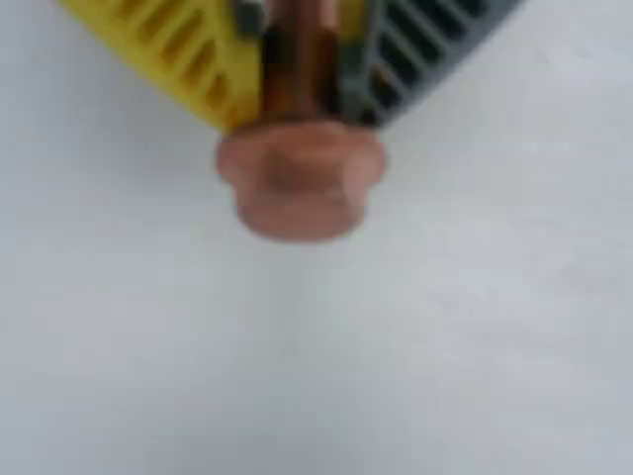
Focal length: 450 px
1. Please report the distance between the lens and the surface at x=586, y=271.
7.6 inches.
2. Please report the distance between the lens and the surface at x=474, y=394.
6.7 inches.
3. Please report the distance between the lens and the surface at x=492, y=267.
7.5 inches.
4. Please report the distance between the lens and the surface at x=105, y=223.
7.3 inches.
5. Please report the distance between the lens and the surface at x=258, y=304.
7.0 inches.
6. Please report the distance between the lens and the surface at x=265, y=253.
7.3 inches.
